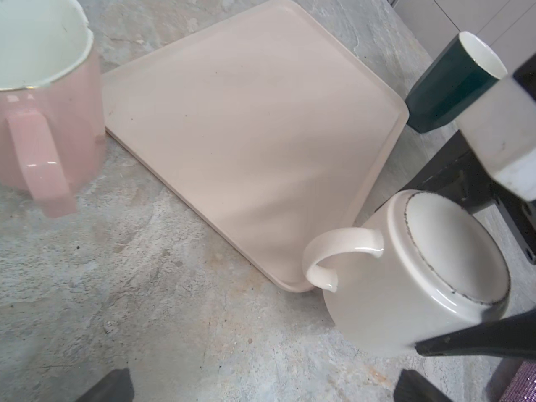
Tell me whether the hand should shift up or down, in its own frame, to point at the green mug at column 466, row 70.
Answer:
Up.
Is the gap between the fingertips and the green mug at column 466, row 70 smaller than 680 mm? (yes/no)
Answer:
Yes.
